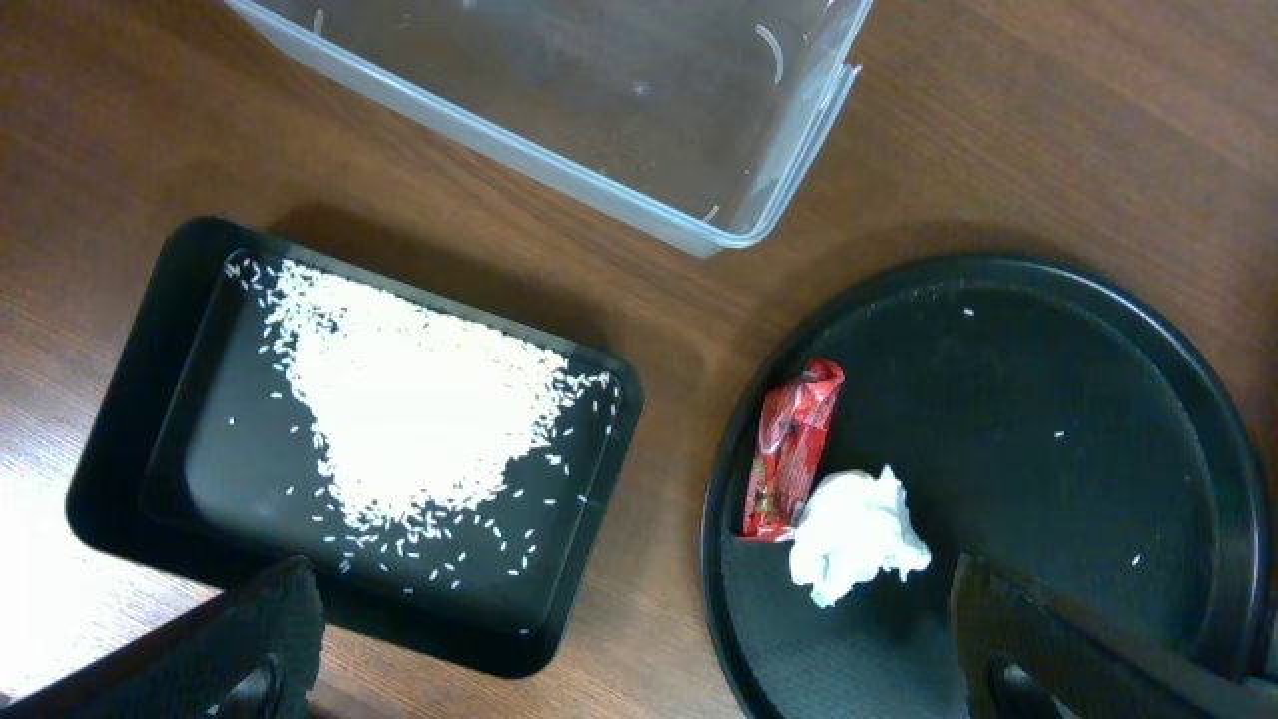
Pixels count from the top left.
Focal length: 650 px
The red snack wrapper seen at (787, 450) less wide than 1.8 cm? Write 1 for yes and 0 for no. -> 0
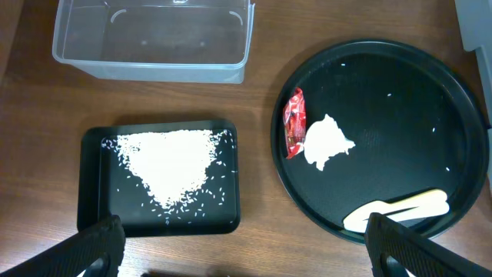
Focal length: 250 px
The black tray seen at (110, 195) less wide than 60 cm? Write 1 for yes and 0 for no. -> 1
